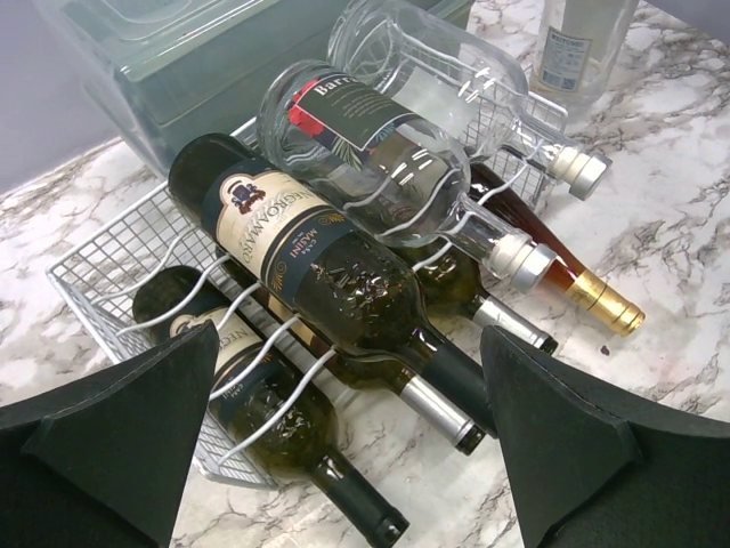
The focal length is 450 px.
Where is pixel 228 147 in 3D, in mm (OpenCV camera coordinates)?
(-104, -98, 331)

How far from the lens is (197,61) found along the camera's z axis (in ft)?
1.21

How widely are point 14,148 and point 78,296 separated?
0.36 m

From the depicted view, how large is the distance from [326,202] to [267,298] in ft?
0.41

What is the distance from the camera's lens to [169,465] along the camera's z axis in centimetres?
11.3

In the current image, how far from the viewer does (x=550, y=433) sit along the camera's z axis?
0.311ft

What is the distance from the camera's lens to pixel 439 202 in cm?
30.0

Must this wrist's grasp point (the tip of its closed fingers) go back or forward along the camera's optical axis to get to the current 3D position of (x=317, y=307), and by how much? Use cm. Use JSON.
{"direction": "forward", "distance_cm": 12.8}

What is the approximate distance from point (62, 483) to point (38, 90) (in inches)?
24.37

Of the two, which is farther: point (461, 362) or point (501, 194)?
point (501, 194)

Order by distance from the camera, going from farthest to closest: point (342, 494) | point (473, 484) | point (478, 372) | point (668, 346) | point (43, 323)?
point (43, 323) > point (668, 346) > point (473, 484) > point (342, 494) > point (478, 372)

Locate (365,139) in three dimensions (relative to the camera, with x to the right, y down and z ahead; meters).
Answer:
(-0.002, -0.092, 0.295)

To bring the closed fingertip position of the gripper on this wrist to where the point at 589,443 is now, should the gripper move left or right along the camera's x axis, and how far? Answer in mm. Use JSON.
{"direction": "right", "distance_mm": 46}

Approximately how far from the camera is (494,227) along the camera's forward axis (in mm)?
295

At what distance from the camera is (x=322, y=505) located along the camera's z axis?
36.7cm

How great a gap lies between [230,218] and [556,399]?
0.26 meters

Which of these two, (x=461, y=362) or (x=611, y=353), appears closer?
(x=461, y=362)

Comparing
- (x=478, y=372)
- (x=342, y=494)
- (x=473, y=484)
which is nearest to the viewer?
(x=478, y=372)

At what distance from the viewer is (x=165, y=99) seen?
37.3 cm

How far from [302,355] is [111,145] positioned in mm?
424

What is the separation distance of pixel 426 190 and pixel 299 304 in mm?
112

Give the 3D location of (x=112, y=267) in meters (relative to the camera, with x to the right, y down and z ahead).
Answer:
(-0.287, -0.013, 0.497)

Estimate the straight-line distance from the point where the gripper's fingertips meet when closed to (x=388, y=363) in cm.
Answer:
21.1

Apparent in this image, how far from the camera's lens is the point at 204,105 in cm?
39.8

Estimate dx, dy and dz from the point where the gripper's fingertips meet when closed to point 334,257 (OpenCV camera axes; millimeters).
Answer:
(-14, -32, 126)

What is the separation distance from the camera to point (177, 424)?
4.64 inches

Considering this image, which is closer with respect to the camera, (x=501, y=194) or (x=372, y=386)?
(x=372, y=386)
